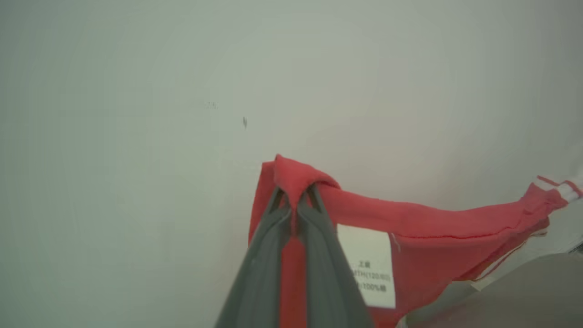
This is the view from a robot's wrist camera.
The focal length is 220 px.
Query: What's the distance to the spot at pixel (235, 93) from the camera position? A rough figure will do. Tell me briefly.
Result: Around 205 mm.
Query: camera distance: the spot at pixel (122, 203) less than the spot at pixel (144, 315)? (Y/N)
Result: Y
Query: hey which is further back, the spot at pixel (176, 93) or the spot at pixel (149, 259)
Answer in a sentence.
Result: The spot at pixel (149, 259) is farther.
